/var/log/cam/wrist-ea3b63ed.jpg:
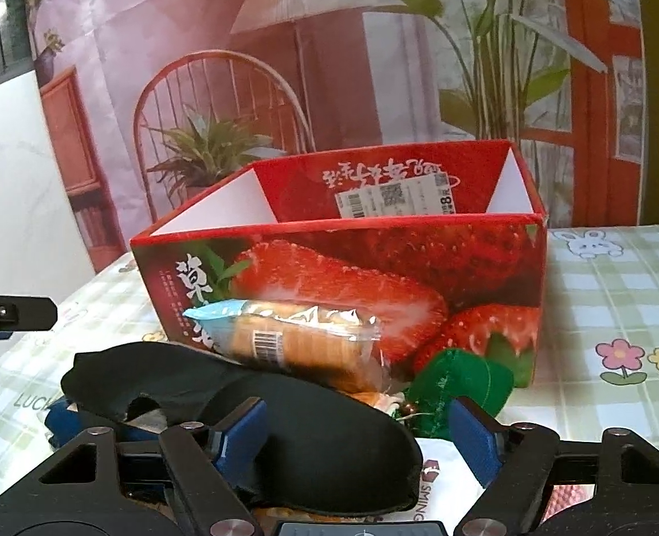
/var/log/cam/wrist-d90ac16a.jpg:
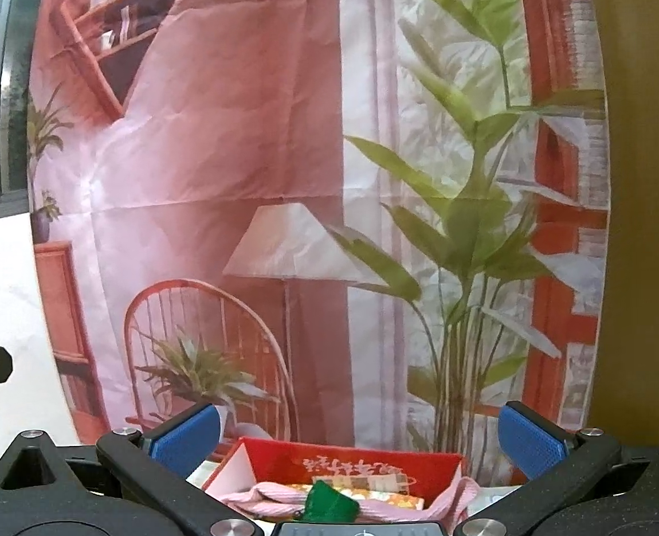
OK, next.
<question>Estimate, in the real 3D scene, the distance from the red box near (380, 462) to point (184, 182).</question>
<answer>Approx. 22.3 in</answer>
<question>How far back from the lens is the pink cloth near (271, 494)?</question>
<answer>Approx. 17.7 in</answer>
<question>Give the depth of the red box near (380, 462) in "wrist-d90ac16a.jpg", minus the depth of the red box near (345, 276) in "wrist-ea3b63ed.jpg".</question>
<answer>9.3 in</answer>
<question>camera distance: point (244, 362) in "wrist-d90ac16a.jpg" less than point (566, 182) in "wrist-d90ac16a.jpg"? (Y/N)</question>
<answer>N</answer>
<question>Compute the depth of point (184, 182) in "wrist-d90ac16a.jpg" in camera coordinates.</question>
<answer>Approx. 28.9 in</answer>
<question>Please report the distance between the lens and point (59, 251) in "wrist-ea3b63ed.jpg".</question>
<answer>Approx. 42.1 in</answer>
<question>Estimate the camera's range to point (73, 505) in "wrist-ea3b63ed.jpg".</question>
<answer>Approx. 2.1 in</answer>
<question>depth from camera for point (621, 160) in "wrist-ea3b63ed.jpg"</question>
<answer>Approx. 18.9 in</answer>
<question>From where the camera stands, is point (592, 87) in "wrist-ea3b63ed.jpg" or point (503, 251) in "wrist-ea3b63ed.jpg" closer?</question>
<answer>Point (503, 251) in "wrist-ea3b63ed.jpg"</answer>
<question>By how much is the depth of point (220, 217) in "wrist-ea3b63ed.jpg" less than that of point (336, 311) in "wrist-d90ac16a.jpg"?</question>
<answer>9.6 in</answer>
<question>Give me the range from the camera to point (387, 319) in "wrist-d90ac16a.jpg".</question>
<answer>Approx. 25.6 in</answer>
